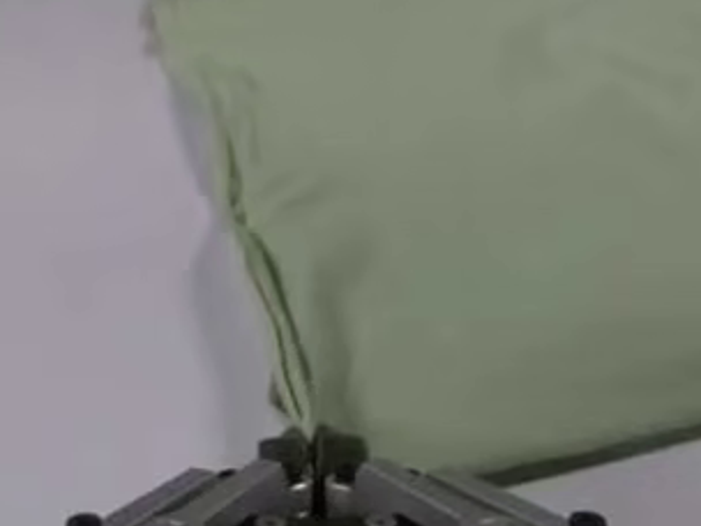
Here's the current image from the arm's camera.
Say which is more distant from the camera: the spot at pixel x=347, y=201 or the spot at pixel x=24, y=439. The spot at pixel x=347, y=201.
What distance separates the spot at pixel x=98, y=33 from the camera (meters)? 0.53 m.
the spot at pixel x=602, y=379 or the spot at pixel x=418, y=224 nearer to camera The spot at pixel x=602, y=379.
Is the spot at pixel x=3, y=42 out past 1 m from the camera? (Y/N) N.
please estimate depth for the spot at pixel x=121, y=416
(Unit: meters) 0.29 m.
Estimate, in the real 3D scene, the distance from the spot at pixel x=121, y=416 to the spot at pixel x=24, y=439. (Unit: meters) 0.04 m.
